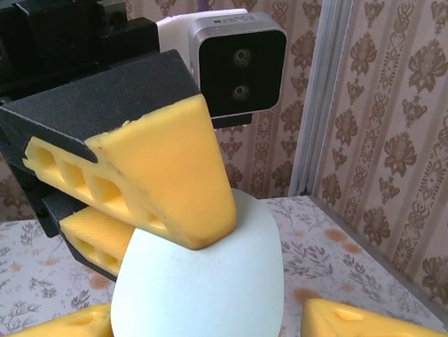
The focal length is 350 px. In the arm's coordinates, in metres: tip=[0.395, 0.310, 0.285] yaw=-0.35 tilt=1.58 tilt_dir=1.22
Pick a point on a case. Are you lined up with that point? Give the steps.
Case: pixel (200, 300)
Going straight down, the gripper lands at: (215, 316)
Gap right in the picture ≈ -0.005 m
Gap up in the picture ≈ -0.012 m, after correcting for the viewing angle (in raw pixels, the point is above the landing spot)
Picture right, in the arm's axes = (cos(yaw), sin(yaw)) = (cos(-0.35), sin(-0.35)) = (0.939, -0.343)
Picture up, in the arm's axes = (-sin(yaw), cos(yaw)) = (0.343, 0.939)
Move = gap right * picture right + gap up * picture up = -0.005 * (0.939, -0.343) + (-0.012) * (0.343, 0.939) = (-0.009, -0.010) m
Target = tip + move = (0.395, 0.310) + (-0.009, -0.010) = (0.386, 0.300) m
Length of the move = sqrt((-0.009)^2 + (-0.010)^2) = 0.013 m
Lined up (within 0.02 m)? 0.013 < 0.02, so yes
